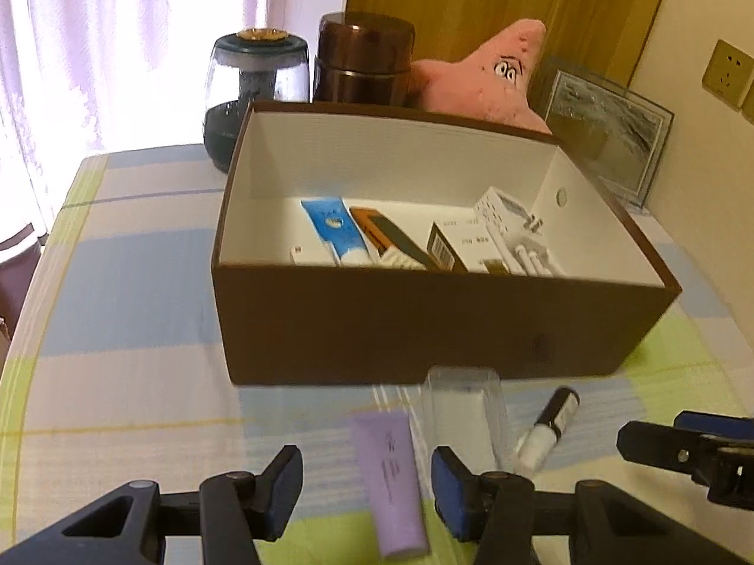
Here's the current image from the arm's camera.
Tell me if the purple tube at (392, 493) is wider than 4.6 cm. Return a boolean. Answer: false
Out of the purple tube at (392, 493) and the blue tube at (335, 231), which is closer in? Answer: The purple tube, I think.
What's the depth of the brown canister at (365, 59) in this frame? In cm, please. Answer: Roughly 40.1 cm from the viewpoint.
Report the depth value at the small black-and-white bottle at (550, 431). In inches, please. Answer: About 12.1 in from the camera.
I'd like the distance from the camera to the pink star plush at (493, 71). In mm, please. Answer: Close to 469 mm.
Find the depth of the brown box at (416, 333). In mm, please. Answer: Approximately 287 mm.
